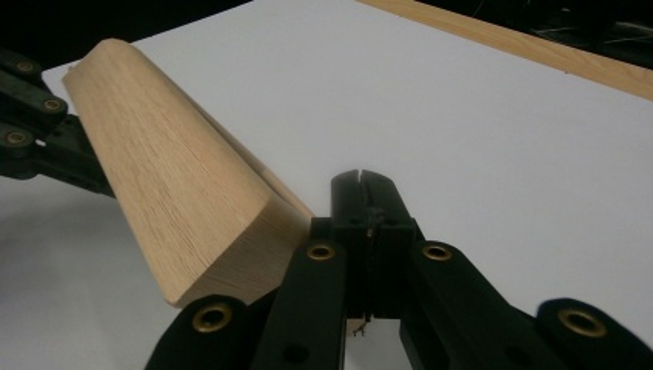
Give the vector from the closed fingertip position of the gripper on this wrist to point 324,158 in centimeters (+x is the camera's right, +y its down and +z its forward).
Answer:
(-1.0, -2.9, 13.6)

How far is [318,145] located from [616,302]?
0.198 metres

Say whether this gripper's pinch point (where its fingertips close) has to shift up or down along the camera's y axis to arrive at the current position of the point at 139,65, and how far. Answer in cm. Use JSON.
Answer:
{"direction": "up", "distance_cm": 5.2}

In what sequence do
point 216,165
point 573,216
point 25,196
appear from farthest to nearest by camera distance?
point 25,196
point 573,216
point 216,165

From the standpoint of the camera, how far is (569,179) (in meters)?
0.218

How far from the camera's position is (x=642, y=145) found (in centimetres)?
23.4

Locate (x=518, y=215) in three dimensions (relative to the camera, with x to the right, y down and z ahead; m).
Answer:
(0.118, 0.018, 0.203)

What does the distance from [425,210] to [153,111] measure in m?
0.163

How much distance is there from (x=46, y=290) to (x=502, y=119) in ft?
1.081

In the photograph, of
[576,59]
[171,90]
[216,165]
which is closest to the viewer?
[216,165]

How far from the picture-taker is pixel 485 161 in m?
0.235

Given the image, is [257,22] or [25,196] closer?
[25,196]

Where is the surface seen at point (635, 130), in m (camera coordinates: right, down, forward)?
(0.229, -0.041, 0.245)

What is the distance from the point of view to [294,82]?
0.324 m

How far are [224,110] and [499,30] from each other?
1.139 ft

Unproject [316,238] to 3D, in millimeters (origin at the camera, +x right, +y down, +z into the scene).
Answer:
(-2, 13, 84)

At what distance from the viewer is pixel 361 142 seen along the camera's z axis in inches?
10.11

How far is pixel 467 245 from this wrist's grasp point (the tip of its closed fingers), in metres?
0.110

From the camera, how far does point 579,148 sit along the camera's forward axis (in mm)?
236

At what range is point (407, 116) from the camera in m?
0.275

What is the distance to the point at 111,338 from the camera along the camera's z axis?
0.170 metres

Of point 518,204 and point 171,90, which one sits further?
point 518,204

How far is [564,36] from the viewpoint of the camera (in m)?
1.460

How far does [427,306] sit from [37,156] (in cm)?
15.0

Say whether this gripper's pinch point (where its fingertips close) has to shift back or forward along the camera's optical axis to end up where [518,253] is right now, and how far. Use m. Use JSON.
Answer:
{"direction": "forward", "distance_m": 0.073}

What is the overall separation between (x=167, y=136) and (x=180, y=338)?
5.5 centimetres

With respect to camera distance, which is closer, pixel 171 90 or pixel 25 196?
pixel 171 90
